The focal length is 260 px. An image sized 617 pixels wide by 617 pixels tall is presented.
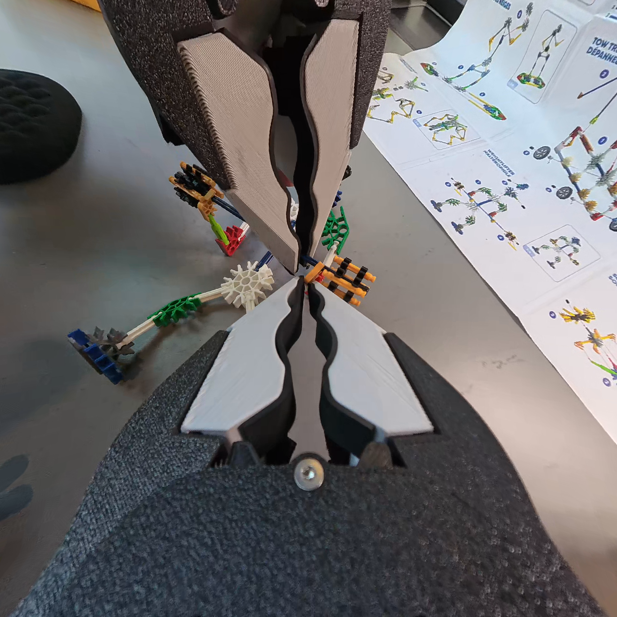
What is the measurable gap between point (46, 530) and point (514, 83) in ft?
1.935

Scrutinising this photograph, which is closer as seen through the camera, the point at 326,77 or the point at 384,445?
the point at 384,445

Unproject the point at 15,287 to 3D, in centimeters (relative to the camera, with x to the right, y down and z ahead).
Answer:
(-20.6, -1.5, 18.2)

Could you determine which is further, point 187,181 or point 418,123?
point 418,123

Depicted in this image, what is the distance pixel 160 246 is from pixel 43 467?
15.6cm

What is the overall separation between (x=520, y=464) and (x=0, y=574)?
0.987ft

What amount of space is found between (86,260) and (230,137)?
0.584ft

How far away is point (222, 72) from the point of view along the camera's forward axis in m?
0.079

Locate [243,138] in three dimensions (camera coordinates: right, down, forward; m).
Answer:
(-0.023, -0.061, 0.093)

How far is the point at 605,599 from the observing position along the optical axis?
152 mm

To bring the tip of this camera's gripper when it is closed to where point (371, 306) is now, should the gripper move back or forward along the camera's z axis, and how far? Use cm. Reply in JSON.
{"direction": "forward", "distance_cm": 5.8}

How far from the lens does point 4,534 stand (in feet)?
0.436

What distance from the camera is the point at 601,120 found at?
0.263 m

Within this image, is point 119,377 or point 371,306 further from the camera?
point 371,306

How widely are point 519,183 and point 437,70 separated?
0.209 meters

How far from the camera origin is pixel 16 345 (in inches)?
6.61

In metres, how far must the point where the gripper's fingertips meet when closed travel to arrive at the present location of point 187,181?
0.104

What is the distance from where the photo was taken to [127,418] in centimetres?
16.0

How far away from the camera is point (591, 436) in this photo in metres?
0.189

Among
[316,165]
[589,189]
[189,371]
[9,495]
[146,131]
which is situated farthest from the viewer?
[589,189]

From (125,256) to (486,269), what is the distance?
0.309 m

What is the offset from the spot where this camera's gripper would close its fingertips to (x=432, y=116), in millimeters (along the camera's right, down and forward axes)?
(153, -222, 166)

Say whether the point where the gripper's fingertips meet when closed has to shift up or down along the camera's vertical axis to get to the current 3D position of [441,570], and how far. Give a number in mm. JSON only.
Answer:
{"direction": "down", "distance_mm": 55}

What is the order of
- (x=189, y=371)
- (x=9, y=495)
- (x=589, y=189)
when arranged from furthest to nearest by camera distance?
1. (x=589, y=189)
2. (x=9, y=495)
3. (x=189, y=371)

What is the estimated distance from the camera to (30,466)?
14.5 cm

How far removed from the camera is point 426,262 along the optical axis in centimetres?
23.4

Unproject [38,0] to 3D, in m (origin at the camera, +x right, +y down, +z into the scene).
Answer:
(-0.329, -0.375, 0.315)
